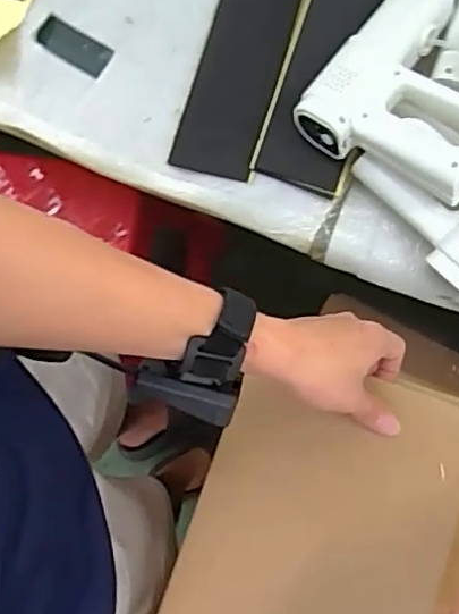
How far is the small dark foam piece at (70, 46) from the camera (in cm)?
76.5
